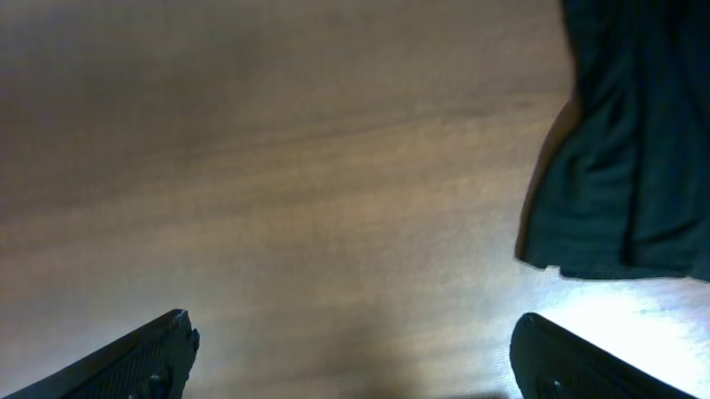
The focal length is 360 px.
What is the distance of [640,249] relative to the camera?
14.25 inches

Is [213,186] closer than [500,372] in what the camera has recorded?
No

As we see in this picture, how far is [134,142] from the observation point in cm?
46.2

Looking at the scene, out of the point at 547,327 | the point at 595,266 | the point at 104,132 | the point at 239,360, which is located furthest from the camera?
the point at 104,132

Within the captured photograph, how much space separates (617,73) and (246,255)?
0.455 meters

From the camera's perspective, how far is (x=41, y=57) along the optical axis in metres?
0.493

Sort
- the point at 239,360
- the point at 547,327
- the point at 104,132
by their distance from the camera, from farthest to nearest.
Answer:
the point at 104,132 → the point at 239,360 → the point at 547,327

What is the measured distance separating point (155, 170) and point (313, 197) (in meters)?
0.208

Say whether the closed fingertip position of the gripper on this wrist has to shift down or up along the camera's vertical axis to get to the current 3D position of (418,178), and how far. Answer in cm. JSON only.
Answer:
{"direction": "up", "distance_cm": 5.7}

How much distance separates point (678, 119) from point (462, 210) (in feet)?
0.789

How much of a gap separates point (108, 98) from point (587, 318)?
2.084 feet

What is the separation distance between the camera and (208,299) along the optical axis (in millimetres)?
430

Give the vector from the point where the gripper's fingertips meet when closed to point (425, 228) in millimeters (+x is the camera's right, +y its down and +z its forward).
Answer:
(83, -1, 310)

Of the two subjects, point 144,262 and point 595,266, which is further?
point 144,262

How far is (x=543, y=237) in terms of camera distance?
0.380 m

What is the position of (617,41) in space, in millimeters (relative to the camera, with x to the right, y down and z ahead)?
(284, -168, 381)

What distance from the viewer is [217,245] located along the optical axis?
1.426ft

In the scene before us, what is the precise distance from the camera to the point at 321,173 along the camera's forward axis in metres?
0.426

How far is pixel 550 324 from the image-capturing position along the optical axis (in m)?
0.083

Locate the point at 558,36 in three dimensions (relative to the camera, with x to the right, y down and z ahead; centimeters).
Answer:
(23.6, -18.6, 40.7)

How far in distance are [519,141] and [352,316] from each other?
27.2 cm

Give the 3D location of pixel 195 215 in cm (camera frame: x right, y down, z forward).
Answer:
(-19.2, 2.1, 44.2)

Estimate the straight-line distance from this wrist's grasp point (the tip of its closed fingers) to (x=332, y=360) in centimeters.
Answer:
34.5

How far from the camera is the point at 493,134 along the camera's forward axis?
406 millimetres

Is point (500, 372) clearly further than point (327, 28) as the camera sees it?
No

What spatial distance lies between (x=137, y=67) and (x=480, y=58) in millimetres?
438

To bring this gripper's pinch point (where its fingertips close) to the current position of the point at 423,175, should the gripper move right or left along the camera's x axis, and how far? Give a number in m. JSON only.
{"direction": "right", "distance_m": 0.082}
